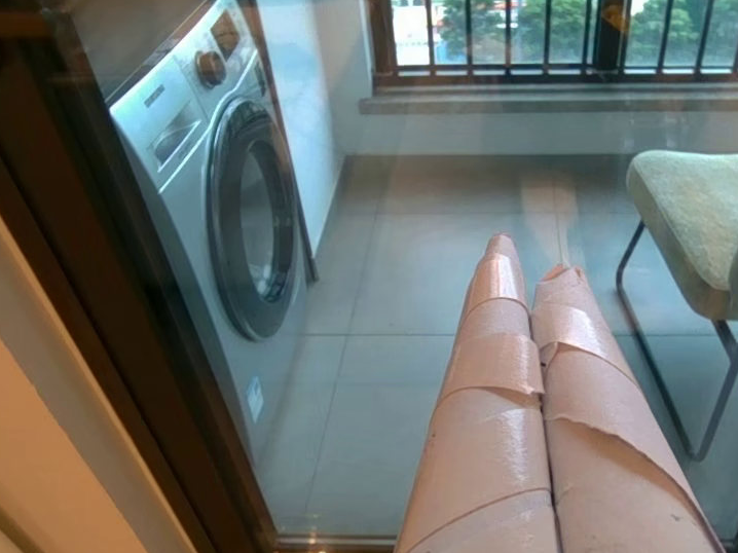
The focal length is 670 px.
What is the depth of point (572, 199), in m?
0.775
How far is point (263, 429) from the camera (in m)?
1.108
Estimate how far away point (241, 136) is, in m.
0.742
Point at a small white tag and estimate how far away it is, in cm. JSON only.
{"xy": [252, 390], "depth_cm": 104.3}
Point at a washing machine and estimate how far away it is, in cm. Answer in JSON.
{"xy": [197, 122], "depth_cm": 72.7}
